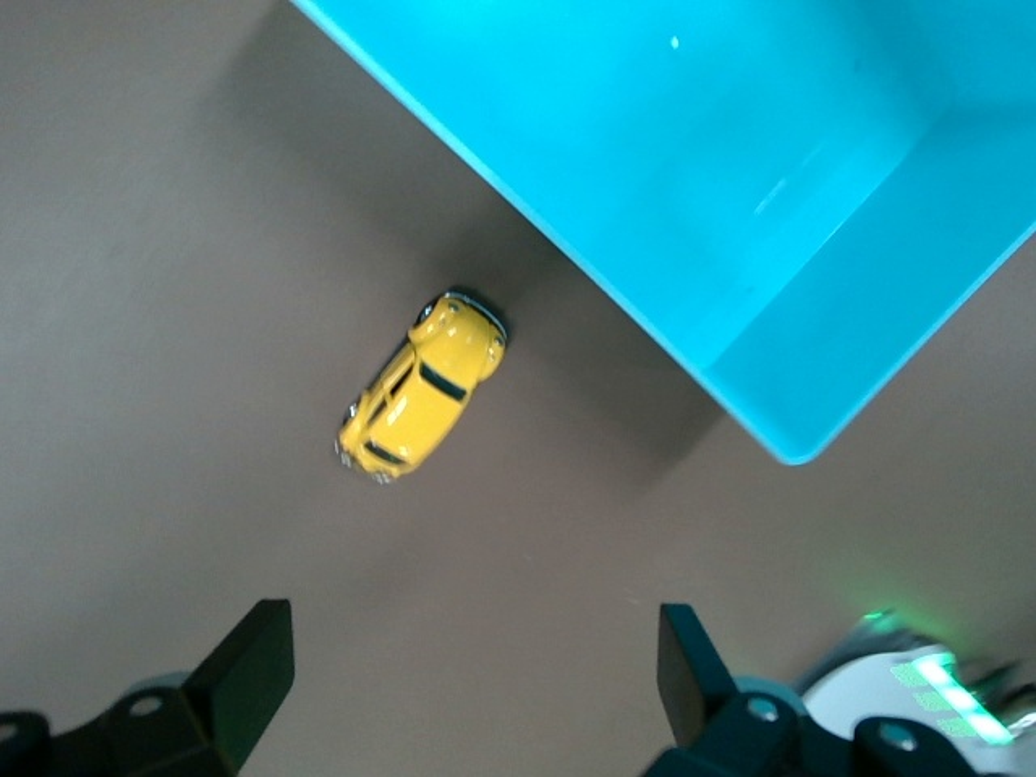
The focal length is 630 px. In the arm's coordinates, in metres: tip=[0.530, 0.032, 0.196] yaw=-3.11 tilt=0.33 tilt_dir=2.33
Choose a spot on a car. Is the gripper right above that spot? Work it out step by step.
Car: pixel (424, 384)
Spot straight below the gripper: (421, 391)
Gap right in the image ≈ 0.002 m
Gap up in the image ≈ 0.003 m
Image right, in the arm's axes = (cos(yaw), sin(yaw)) = (cos(-3.11), sin(-3.11)) = (-1.000, -0.032)
Image up, in the arm's axes = (-sin(yaw), cos(yaw)) = (0.032, -1.000)
Move = gap right · image right + gap up · image up = 0.002 · (-1.000, -0.032) + 0.003 · (0.032, -1.000) = (-0.002, -0.003) m
Goal = tip + move = (0.530, 0.032) + (-0.002, -0.003) = (0.528, 0.029) m
Distance to move = √((-0.002)² + (-0.003)²) = 0.004 m
Lined up (within 0.02 m)? 0.004 < 0.02, so yes
